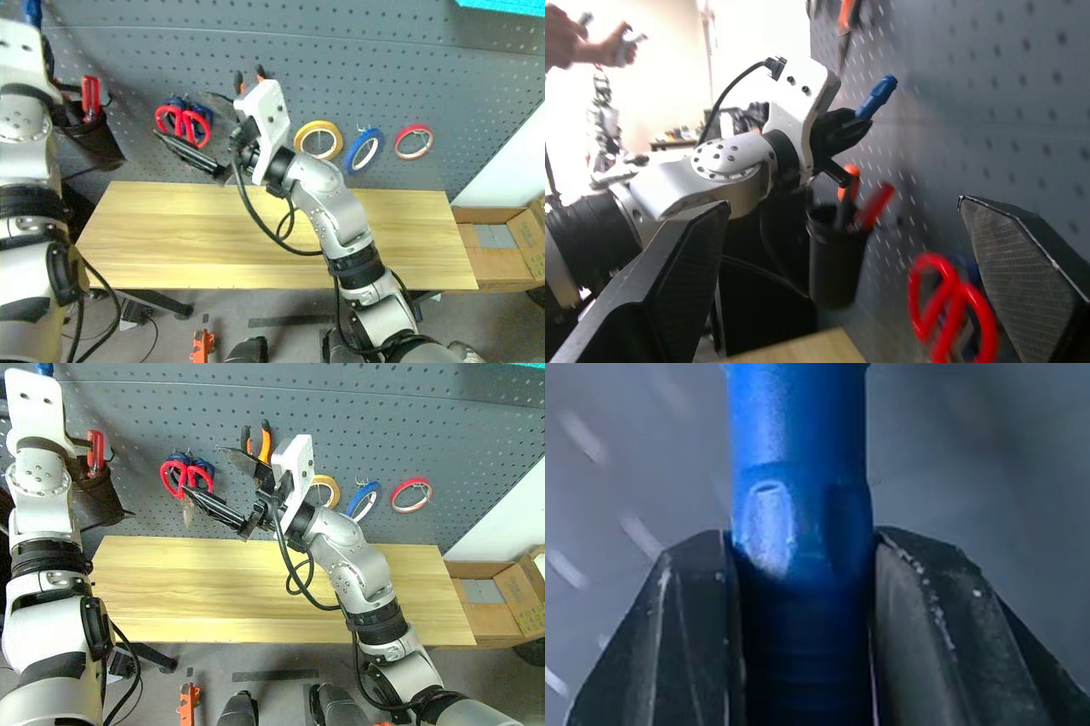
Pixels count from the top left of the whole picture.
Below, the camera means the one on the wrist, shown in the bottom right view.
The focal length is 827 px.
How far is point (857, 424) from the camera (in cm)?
9.7
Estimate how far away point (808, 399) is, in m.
0.096
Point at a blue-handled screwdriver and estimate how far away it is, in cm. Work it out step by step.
Pixel: (796, 403)
Endpoints: (734, 546), (873, 543)
Apparent span = sqrt((873 - 734)**2 + (546 - 543)**2) = 139 px
Actual span ~ 1.6 cm
Distance from the camera = focal length * actual span / apparent span = 827 * 1.6 / 139 = 9.5 cm
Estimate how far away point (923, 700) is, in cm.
7.5
